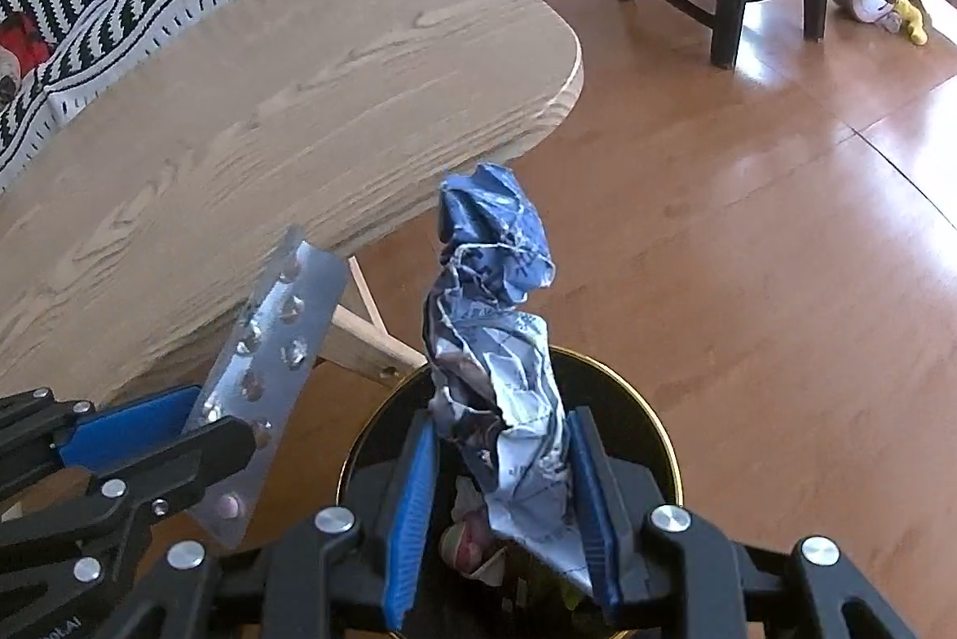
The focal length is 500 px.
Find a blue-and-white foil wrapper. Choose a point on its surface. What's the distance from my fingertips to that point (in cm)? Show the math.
Where the fingertips would meet: at (506, 441), depth ≈ 12.9 cm
Blue-and-white foil wrapper: at (498, 404), depth ≈ 11.3 cm
Ahead = object depth - fingertip depth = 11.3 - 12.9 = -1.6 cm
Right of the fingertips ≈ -0.2 cm
Down from the fingertips ≈ -1.3 cm
Distance = √(ahead² + right² + down²) = √((-1.6)² + (-0.2)² + (-1.3)²) = 2.1 cm
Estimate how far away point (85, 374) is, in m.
0.211
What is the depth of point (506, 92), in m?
0.244
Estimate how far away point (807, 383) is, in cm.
55.9
